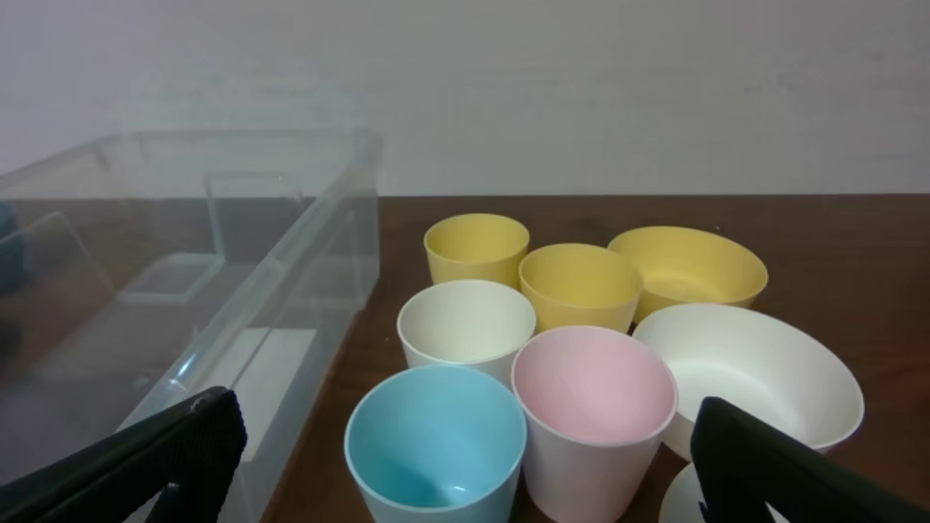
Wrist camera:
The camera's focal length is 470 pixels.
- If the arm must grab whichever item is horizontally nearer the left edge of the image, which does it take, the pink cup at pixel (596, 391) or the light blue cup at pixel (438, 422)?
[A] the light blue cup [B] the pink cup
- A
- Suppose a gust pushed the light blue cup at pixel (438, 422) rightward in the camera's view. Would that bring it nearer to the pink cup at pixel (596, 391) side to side?
[A] yes [B] no
- A
